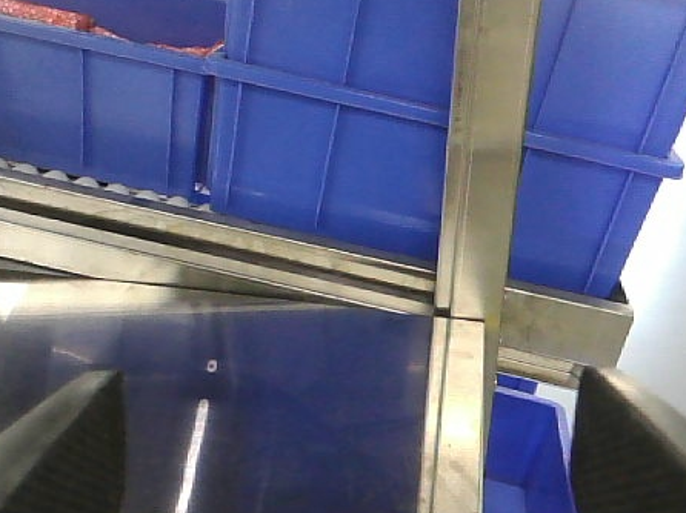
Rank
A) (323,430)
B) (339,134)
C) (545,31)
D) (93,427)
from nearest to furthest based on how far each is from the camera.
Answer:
(93,427)
(323,430)
(545,31)
(339,134)

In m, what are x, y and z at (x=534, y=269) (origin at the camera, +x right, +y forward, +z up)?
(0.202, 0.802, -0.014)

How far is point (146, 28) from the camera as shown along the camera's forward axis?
1.081 meters

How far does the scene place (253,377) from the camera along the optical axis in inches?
24.88

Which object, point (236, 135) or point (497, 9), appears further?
point (236, 135)

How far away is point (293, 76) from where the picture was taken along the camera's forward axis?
739mm

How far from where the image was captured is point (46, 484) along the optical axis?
8.6 cm

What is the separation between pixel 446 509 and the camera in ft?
1.662

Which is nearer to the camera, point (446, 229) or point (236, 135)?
point (446, 229)

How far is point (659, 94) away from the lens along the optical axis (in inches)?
27.76

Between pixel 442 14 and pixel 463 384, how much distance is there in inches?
13.31

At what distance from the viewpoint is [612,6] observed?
67.6 centimetres

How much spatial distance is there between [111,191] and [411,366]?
15.11 inches

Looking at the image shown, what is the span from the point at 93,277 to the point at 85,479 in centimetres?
72.6

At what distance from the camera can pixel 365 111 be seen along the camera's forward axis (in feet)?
2.462

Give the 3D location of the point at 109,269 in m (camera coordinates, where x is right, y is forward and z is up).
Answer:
(-0.235, 0.775, -0.013)

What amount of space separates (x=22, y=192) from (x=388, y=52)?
40.7 cm

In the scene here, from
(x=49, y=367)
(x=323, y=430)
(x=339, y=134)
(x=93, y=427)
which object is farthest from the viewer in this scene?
(x=339, y=134)

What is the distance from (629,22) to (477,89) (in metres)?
0.168

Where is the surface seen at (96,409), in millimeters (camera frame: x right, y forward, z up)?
(-33, 102, -20)

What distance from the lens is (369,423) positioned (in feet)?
1.912

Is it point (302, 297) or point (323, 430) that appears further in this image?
point (302, 297)

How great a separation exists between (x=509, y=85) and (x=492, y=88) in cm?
1.4
